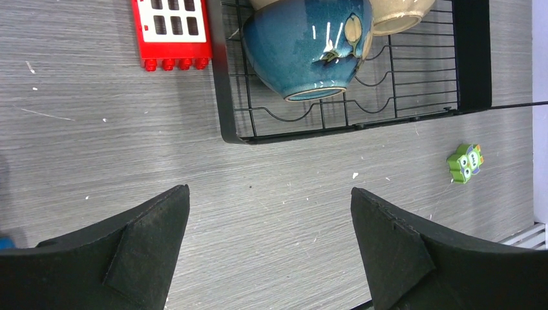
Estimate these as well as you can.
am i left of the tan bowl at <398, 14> yes
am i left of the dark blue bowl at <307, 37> yes
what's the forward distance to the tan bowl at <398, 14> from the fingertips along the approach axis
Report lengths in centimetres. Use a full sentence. The remaining forward travel before the fingers are even with the tan bowl at <398, 14> is 21.9 centimetres.
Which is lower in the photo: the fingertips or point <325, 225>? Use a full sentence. Point <325, 225> is lower in the photo.
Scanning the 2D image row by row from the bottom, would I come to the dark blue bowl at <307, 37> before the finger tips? No.
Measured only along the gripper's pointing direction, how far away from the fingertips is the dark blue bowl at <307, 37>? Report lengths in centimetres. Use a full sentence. To be level with the dark blue bowl at <307, 37>, the gripper must still advance 12.4 centimetres.
